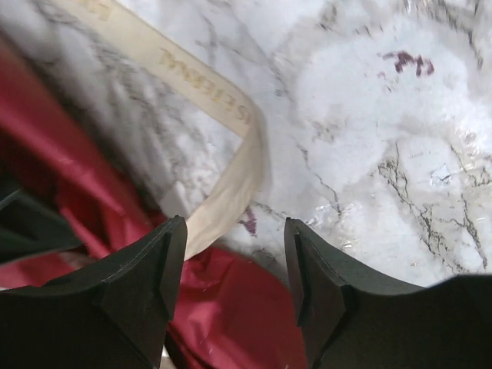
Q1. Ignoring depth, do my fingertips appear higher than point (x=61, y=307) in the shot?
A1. Yes.

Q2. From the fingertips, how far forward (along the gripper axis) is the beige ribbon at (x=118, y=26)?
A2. I'd say 132 millimetres.

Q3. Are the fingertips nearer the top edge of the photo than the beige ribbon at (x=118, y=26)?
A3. No.

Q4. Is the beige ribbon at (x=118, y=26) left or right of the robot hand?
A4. I'm going with left.

